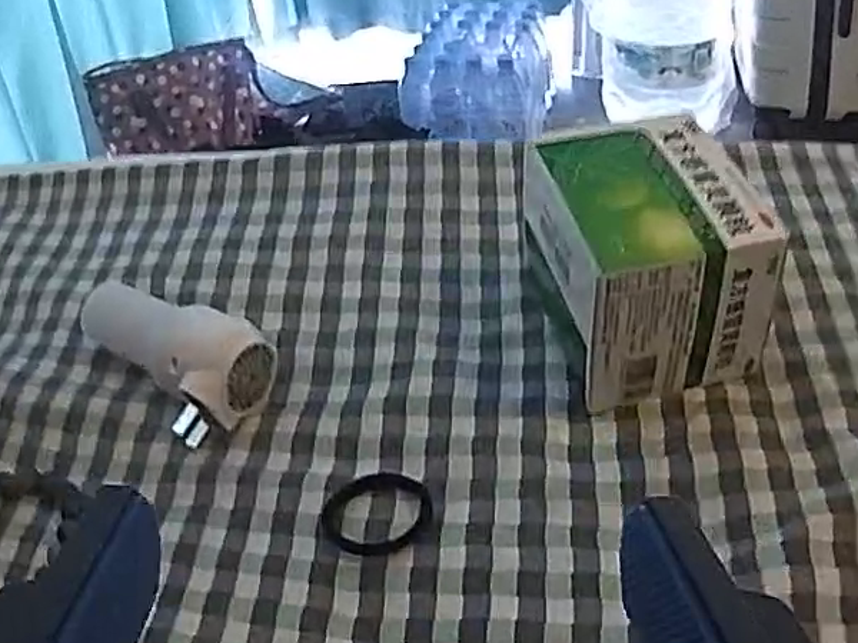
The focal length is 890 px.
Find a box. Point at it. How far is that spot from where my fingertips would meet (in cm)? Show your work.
Where the fingertips would meet: pixel (401, 515), depth ~ 12.9 cm
Box: pixel (659, 253), depth ~ 28.9 cm
Forward = object depth - fingertip depth = 28.9 - 12.9 = 16.0 cm
Right of the fingertips ~ 8.9 cm
Down from the fingertips ~ -4.3 cm
Straight-line distance = sqrt(forward**2 + right**2 + down**2) = sqrt(16.0**2 + 8.9**2 + (-4.3)**2) = 18.8 cm
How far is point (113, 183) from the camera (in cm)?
49.8
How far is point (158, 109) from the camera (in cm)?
163.8
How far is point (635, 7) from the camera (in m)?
1.557
